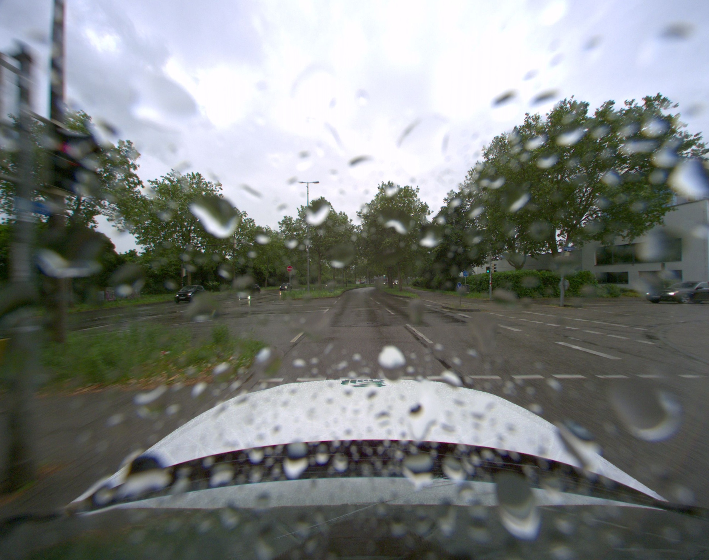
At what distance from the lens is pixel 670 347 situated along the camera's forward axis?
6173 mm

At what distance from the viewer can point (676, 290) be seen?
16.9 meters

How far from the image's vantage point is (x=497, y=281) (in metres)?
26.2

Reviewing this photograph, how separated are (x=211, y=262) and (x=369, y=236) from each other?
23.3m

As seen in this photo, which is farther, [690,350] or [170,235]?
[170,235]

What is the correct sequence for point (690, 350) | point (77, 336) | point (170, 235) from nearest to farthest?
1. point (77, 336)
2. point (690, 350)
3. point (170, 235)

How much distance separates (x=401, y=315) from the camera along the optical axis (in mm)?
11988

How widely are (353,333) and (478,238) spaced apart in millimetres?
29345

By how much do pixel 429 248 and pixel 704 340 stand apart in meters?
26.8

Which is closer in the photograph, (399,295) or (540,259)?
(399,295)

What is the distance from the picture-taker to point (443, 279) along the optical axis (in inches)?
1609

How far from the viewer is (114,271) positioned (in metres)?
25.3

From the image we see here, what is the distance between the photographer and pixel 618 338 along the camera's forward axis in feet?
23.4

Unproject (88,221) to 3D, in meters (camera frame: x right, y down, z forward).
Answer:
(-18.64, -3.86, 18.25)

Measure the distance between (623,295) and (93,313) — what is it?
138 ft

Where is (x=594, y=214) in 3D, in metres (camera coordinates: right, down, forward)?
(24.61, -6.58, 27.74)

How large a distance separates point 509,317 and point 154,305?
87.4 ft

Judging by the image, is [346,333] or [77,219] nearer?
[346,333]

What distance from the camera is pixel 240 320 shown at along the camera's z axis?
1148 cm

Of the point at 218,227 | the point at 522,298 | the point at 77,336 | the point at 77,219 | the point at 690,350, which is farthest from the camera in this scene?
the point at 218,227

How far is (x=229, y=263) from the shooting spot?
156 feet

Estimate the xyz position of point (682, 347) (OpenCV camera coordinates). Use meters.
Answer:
(7.40, 1.57, 6.08)

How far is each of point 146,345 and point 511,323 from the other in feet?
35.1
